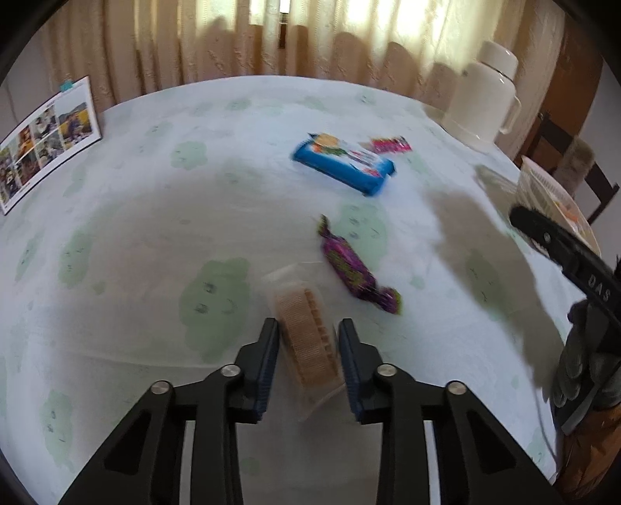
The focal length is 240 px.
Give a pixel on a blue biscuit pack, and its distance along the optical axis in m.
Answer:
(344, 161), 0.206 m

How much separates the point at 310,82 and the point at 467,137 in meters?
0.322

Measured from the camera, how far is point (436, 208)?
0.702 ft

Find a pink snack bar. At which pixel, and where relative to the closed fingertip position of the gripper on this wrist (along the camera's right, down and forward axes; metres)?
(390, 145), offset (0.101, -0.181, 0.127)

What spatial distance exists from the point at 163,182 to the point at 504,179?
1.700 feet

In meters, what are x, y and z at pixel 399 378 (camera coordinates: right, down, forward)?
(0.032, 0.040, 0.073)

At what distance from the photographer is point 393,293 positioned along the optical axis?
0.487 feet

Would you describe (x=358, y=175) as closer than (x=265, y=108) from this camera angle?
Yes

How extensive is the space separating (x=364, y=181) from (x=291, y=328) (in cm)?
14.6

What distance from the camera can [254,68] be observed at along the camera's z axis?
0.607 meters

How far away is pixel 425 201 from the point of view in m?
0.218

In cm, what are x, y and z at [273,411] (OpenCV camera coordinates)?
(-1.9, 7.7, 10.6)

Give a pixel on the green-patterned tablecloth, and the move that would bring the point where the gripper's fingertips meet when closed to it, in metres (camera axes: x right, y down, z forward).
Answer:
[155,233], offset (-0.121, -0.058, 0.030)

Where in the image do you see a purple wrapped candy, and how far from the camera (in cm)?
[355, 272], 14.9 cm

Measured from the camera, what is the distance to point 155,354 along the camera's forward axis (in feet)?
0.369

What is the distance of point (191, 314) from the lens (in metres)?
0.130

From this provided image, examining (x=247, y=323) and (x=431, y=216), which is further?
(x=431, y=216)

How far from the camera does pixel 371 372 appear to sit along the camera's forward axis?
0.079 m

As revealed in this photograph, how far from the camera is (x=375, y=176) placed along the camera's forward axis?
0.197 meters

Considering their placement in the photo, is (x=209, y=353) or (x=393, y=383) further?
(x=209, y=353)

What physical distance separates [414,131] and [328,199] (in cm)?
26.5
